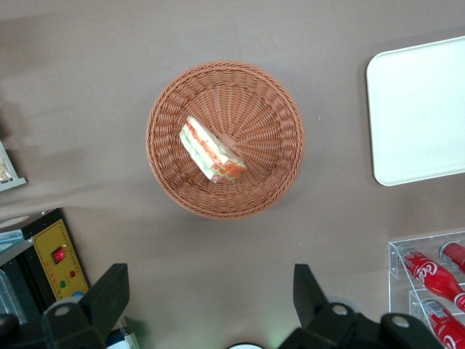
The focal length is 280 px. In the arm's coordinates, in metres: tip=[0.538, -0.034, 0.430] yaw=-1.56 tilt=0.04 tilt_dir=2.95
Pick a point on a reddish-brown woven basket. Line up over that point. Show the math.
Reddish-brown woven basket: at (233, 97)
Spot straight below the gripper: (227, 171)
Error right in the picture ≈ 0.011 m
Error up in the picture ≈ 0.126 m
Picture right, in the arm's axes = (cos(yaw), sin(yaw)) = (cos(-1.56), sin(-1.56)) = (0.011, -1.000)
Picture up, in the arm's axes = (-sin(yaw), cos(yaw)) = (1.000, 0.011)
Move = error right × picture right + error up × picture up = 0.011 × (0.011, -1.000) + 0.126 × (1.000, 0.011) = (0.126, -0.010) m
New position = tip + move = (0.538, -0.034) + (0.126, -0.010) = (0.664, -0.044) m
Length of the move = √(0.126² + (-0.010)²) = 0.126 m
Already lined up (within 0.02 m)? 0.126 ≥ 0.02, so no
